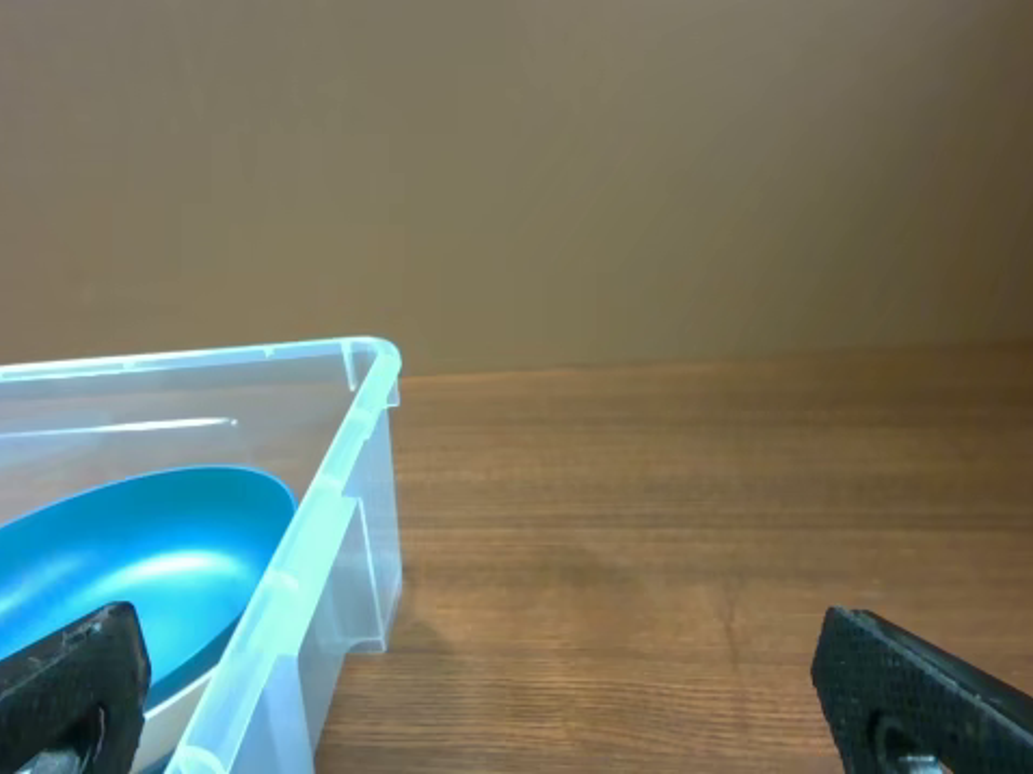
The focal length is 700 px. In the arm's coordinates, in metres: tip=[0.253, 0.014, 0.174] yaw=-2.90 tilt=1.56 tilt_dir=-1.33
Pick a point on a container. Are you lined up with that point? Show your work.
Container: pixel (14, 435)
Where the gripper would land, going straight down: below the image
Offset right in the image ≈ -0.291 m
Offset up in the image ≈ 0.274 m
Image right, in the arm's axes = (cos(yaw), sin(yaw)) = (cos(-2.90), sin(-2.90)) = (-0.971, -0.239)
Image up, in the arm's axes = (-sin(yaw), cos(yaw)) = (0.239, -0.971)
Move = offset right × image right + offset up × image up = -0.291 × (-0.971, -0.239) + 0.274 × (0.239, -0.971) = (0.348, -0.197) m
Target = tip + move = (0.253, 0.014) + (0.348, -0.197) = (0.601, -0.183) m
Length of the move = √(0.348² + (-0.197)²) = 0.400 m
Lined up (within 0.02 m)? 0.400 ≥ 0.02, so no
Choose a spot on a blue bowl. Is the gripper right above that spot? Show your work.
Blue bowl: pixel (163, 539)
Where the gripper would land, going straight down: below the image
Offset right in the image ≈ -0.198 m
Offset up in the image ≈ 0.232 m
Image right, in the arm's axes = (cos(yaw), sin(yaw)) = (cos(-2.90), sin(-2.90)) = (-0.971, -0.239)
Image up, in the arm's axes = (-sin(yaw), cos(yaw)) = (0.239, -0.971)
Move = offset right × image right + offset up × image up = -0.198 × (-0.971, -0.239) + 0.232 × (0.239, -0.971) = (0.248, -0.178) m
Target = tip + move = (0.253, 0.014) + (0.248, -0.178) = (0.501, -0.164) m
Length of the move = √(0.248² + (-0.178)²) = 0.305 m
Lined up (within 0.02 m)? 0.305 ≥ 0.02, so no
